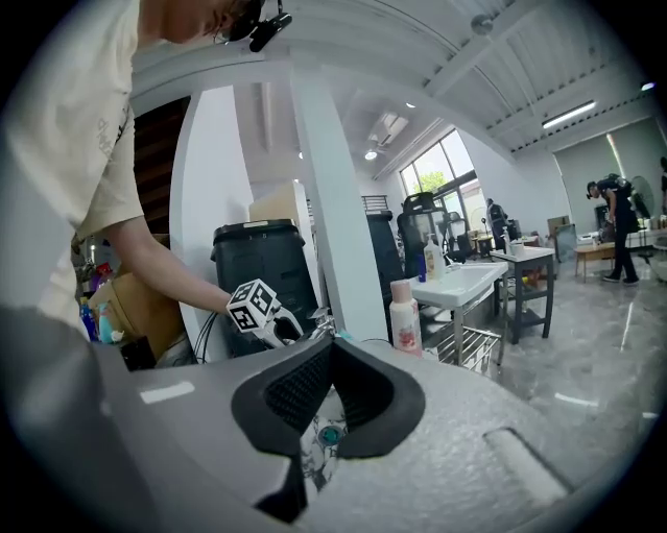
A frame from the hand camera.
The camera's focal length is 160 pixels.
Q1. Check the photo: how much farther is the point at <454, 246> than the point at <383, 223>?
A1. The point at <454, 246> sits 117.0 cm further back.

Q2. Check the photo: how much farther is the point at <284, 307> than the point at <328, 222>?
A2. The point at <284, 307> sits 19.5 cm further back.

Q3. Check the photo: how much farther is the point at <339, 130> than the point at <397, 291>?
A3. The point at <339, 130> sits 46.7 cm further back.

